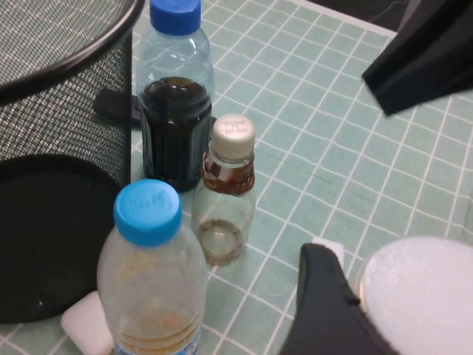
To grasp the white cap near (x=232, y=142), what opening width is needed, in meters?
0.031 meters
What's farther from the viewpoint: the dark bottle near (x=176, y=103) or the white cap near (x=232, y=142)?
The dark bottle
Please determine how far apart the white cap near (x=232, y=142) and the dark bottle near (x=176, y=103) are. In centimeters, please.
9.8 centimeters
